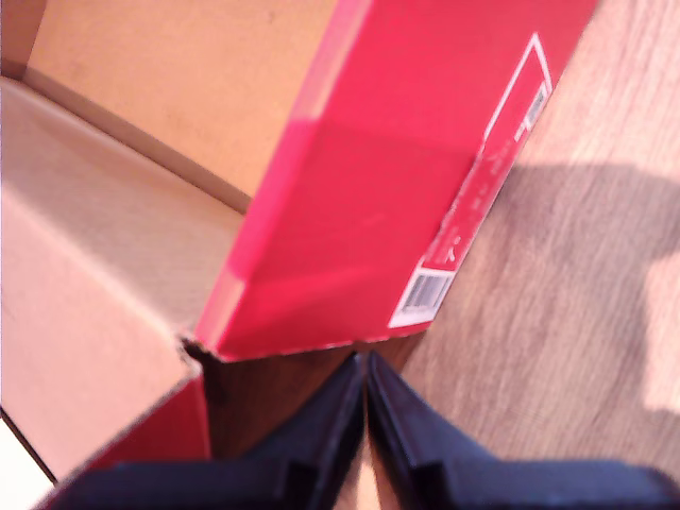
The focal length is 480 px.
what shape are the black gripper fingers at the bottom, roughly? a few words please tapered, narrowing to tips
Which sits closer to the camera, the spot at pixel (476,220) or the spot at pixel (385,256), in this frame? The spot at pixel (385,256) is the nearer one.
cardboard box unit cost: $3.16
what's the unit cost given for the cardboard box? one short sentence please the cardboard box costs $3.16 per unit.
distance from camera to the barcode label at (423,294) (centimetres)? It's roughly 14.7 cm from the lens.
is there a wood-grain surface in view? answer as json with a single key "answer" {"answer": "yes"}
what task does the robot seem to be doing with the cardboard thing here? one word closing
